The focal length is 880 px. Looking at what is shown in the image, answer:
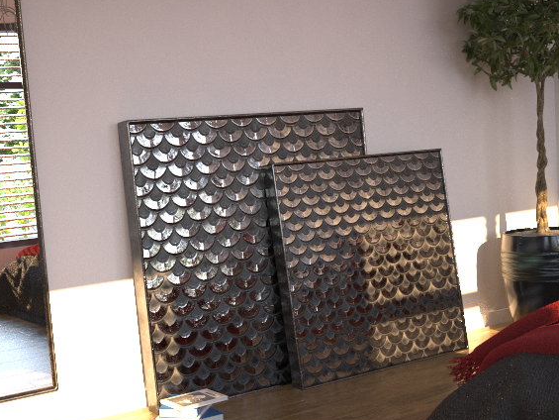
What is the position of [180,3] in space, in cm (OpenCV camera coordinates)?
(-43, -90, 384)

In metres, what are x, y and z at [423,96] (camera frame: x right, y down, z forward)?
(0.75, -0.59, 4.63)

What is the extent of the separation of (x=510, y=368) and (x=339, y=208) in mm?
1623

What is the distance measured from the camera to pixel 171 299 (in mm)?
3712

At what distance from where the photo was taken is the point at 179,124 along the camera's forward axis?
3761 millimetres

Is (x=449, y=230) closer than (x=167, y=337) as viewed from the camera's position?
No

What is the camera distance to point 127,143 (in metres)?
3.62

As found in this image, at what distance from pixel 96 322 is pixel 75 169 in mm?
647

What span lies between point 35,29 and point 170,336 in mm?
1375

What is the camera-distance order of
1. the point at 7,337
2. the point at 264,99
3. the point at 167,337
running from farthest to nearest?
the point at 264,99 > the point at 167,337 > the point at 7,337

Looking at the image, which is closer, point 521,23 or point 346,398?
point 346,398

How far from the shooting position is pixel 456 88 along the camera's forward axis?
187 inches

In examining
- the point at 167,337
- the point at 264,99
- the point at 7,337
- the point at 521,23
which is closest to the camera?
the point at 7,337

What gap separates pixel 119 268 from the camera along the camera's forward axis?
371 centimetres

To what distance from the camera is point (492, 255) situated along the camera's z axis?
4943mm

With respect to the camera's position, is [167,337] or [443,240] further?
[443,240]

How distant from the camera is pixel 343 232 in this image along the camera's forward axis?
162 inches

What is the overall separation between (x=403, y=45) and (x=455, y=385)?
1.76m

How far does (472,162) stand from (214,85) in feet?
5.39

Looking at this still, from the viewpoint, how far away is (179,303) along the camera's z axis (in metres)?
3.73

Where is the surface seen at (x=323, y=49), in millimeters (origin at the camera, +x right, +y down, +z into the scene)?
(208, -773, 4265)

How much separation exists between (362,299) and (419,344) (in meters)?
0.41

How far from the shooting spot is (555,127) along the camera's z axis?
5198 mm
